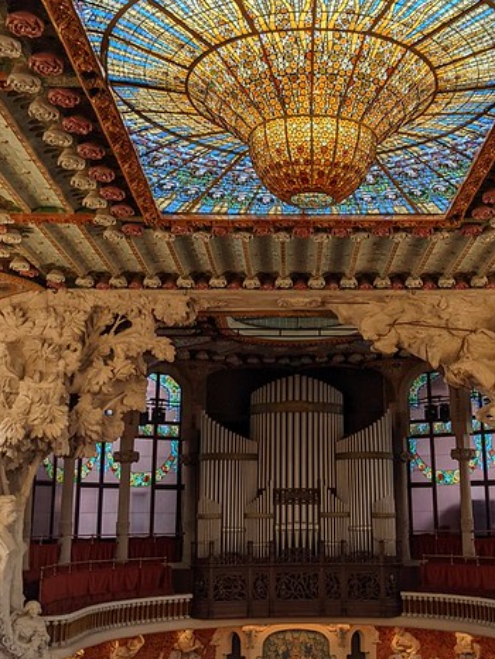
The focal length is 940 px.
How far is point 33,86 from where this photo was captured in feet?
32.1

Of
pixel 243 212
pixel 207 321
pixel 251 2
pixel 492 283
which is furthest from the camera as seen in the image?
pixel 207 321

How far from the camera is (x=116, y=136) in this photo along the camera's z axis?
447 inches

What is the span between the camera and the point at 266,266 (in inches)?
686

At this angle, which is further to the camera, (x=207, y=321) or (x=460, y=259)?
(x=207, y=321)

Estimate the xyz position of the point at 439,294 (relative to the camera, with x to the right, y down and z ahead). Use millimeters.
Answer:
(3658, -659, 17778)

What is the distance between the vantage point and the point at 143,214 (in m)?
14.2

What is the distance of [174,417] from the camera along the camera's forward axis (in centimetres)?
2738

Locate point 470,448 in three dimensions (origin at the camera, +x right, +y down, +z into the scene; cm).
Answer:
(590, 316, 2486)

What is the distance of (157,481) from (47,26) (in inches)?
763

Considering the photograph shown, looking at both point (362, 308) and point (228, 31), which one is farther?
point (362, 308)

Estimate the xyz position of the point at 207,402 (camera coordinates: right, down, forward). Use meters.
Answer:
(-1.13, 2.05, 27.19)

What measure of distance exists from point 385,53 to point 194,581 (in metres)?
18.0

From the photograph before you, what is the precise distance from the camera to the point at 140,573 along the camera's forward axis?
24147mm

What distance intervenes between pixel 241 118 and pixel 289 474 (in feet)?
56.7

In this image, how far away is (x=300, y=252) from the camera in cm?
1658

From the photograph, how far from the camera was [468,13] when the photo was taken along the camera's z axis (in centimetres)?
868

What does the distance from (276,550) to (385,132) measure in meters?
17.0

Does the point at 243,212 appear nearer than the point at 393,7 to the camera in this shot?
No

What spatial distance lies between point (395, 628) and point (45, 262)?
1442cm

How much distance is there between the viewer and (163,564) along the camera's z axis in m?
25.2

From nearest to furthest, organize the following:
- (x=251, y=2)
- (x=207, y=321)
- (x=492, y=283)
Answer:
(x=251, y=2)
(x=492, y=283)
(x=207, y=321)

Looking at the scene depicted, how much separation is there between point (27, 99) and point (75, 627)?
12899 millimetres
